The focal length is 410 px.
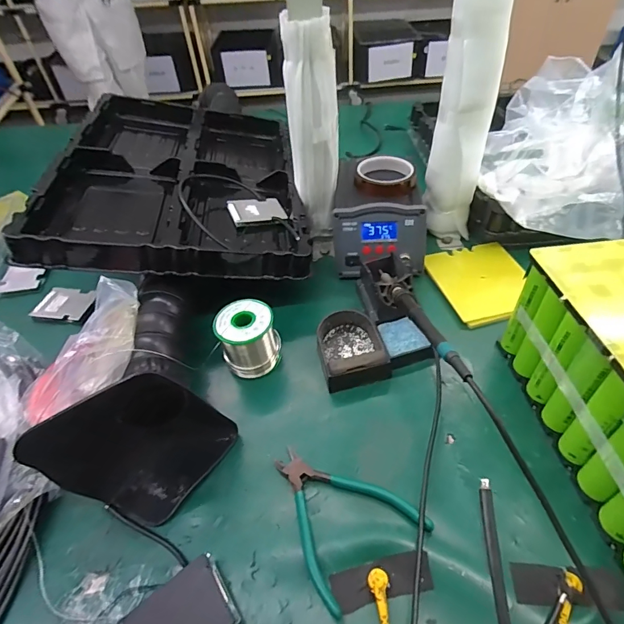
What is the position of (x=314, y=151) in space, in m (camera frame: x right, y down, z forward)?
(0.005, -0.220, 0.558)

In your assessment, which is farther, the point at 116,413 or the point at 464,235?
the point at 464,235

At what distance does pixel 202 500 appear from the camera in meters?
0.410

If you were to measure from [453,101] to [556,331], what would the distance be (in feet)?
1.079

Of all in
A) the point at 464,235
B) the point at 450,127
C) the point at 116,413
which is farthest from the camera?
the point at 464,235

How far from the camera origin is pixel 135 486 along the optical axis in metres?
0.423

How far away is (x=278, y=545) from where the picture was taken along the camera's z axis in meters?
0.376

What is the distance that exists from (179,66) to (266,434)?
2.670 metres

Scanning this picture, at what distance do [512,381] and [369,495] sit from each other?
209 mm

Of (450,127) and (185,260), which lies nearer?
(185,260)

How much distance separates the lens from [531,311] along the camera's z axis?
1.393 ft

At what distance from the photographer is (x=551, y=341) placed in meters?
0.393

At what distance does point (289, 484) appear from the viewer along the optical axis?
0.409m

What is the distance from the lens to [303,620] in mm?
339

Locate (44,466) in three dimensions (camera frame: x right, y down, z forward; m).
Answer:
(-0.221, 0.128, 0.357)

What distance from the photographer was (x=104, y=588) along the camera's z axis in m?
0.370

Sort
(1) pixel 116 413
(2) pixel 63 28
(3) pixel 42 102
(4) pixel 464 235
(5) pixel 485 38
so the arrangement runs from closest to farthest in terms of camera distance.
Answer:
(1) pixel 116 413, (5) pixel 485 38, (4) pixel 464 235, (2) pixel 63 28, (3) pixel 42 102

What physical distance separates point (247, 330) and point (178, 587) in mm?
242

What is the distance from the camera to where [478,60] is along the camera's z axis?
470mm

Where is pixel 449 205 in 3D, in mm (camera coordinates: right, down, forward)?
(211, -164, 614)

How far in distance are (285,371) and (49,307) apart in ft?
1.185

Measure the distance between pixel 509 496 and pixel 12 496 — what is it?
0.467 m

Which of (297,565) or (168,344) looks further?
(168,344)
